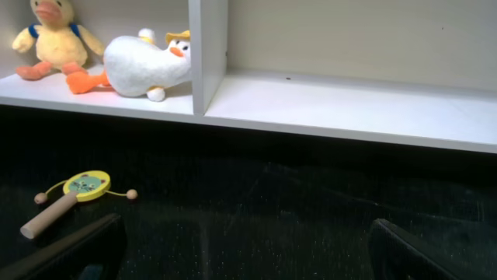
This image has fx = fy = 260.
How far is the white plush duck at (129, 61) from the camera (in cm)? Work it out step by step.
Physical span ≈ 7.6 cm
Endpoints: (128, 96), (130, 36)
Span in pixels = √((130 − 128)² + (96 − 36)²) = 60 px
Distance = focal length × physical span / span in pixels = 260 × 7.6 / 60 = 32.9 cm
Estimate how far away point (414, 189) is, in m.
0.36
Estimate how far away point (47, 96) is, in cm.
33.5
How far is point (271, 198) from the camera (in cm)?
32.6
